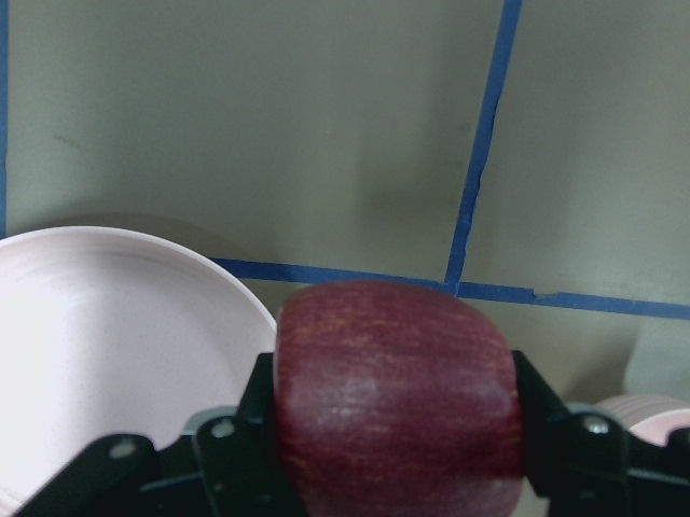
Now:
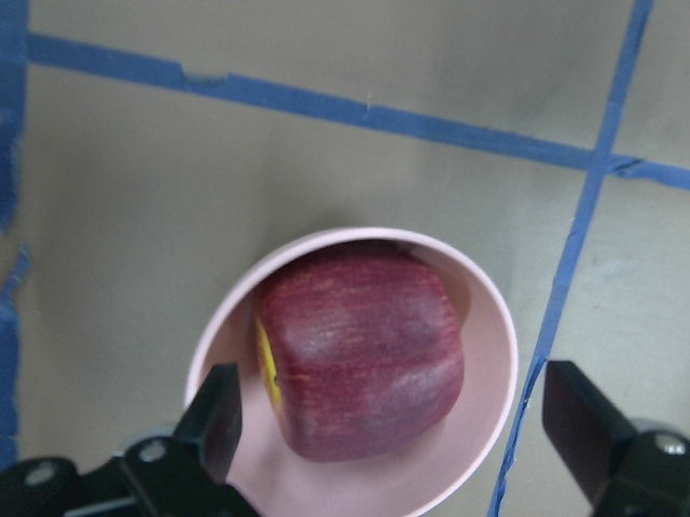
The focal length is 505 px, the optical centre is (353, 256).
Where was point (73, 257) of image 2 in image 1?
hidden
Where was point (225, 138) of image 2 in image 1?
[551, 327]
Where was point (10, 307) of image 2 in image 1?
hidden
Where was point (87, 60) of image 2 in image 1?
[486, 293]
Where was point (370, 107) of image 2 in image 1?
[634, 302]
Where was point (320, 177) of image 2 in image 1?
[601, 345]
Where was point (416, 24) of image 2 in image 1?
[666, 252]
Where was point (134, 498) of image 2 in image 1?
on the gripper
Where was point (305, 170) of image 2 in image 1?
[593, 342]
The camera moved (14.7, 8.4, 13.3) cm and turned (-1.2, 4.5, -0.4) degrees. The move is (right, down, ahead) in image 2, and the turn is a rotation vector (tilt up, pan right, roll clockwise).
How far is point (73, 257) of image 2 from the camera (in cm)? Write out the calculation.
Same point in image 1: hidden, so can't triangulate
Depth ≈ 19.1 cm
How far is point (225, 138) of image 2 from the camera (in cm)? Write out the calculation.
Same point in image 1: (551, 327)
Lens distortion: small
Corrected for the turn = (551, 327) rotated by (1.2, -4.5, 0.4) degrees = (506, 316)
Parallax in x = 506 - 225 = 281 px
Pixels from centre = 506 - 353 = 153 px
Depth = (focal length × move right - pixels from centre × move ahead) / parallax = (505 × 14.7 - 153 × 13.3) / 281 = (7423.5 - 2034.9) / 281 = 5388.6 / 281 = 19.2 cm
